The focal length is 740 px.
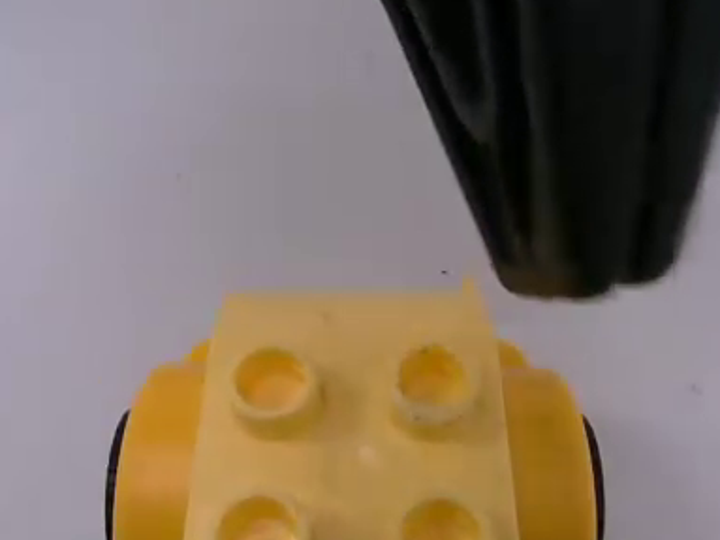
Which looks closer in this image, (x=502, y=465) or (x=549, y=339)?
(x=502, y=465)

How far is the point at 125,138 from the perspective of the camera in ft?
0.538

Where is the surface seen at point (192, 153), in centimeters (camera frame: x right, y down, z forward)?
(-3.6, -2.5, 16.1)

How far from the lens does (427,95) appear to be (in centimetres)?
6.1

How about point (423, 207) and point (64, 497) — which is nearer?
point (64, 497)

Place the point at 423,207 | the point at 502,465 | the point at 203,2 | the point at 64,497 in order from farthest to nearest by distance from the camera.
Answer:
the point at 203,2 > the point at 423,207 > the point at 64,497 > the point at 502,465

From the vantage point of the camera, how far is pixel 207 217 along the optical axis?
0.488ft

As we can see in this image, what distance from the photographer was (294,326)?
0.082 metres

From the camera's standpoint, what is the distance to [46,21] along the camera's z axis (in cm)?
19.2

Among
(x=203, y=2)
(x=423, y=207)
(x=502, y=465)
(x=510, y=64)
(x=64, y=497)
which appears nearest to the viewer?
(x=510, y=64)

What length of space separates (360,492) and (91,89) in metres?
0.139

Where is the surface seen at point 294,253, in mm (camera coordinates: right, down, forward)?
(-13, -3, 143)

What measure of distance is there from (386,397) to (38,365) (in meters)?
0.079

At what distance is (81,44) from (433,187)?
0.098 m

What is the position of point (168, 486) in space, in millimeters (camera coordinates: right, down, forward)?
(-20, 23, 76)

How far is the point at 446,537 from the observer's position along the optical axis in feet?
0.220

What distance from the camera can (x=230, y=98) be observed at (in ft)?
0.565

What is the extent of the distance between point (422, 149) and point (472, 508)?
0.349 feet

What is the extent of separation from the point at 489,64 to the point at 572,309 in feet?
0.300

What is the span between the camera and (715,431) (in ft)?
0.391

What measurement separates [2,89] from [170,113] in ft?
0.139

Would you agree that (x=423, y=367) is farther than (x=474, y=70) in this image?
Yes

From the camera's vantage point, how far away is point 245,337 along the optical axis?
82 millimetres
